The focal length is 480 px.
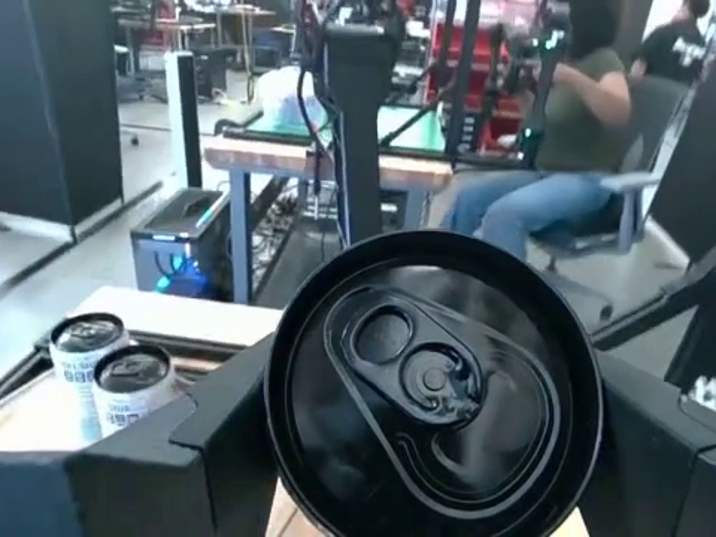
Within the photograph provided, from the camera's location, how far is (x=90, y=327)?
0.413m

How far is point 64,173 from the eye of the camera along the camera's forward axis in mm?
2613

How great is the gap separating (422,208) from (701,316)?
1.096 meters

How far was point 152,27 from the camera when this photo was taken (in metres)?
4.852

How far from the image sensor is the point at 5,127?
2.538 metres

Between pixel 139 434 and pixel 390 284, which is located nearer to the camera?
pixel 139 434

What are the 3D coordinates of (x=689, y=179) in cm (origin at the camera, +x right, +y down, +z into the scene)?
(200.2, -53.5, 280.1)

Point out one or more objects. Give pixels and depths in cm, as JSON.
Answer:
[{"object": "can", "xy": [430, 379], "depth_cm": 8.3}]

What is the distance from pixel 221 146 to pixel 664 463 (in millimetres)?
1597

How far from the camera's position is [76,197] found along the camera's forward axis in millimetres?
2727

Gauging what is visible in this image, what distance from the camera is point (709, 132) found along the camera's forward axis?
2.644 m

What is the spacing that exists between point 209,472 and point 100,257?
2835 millimetres

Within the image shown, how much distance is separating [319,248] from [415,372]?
7.526 ft

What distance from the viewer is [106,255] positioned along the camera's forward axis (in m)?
2.592

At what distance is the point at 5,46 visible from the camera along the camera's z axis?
2.347 metres

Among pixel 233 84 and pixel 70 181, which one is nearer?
pixel 70 181

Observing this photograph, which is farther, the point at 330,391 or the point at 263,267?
the point at 263,267

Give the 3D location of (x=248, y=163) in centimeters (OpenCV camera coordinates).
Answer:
(-34.0, -32.8, 152.9)
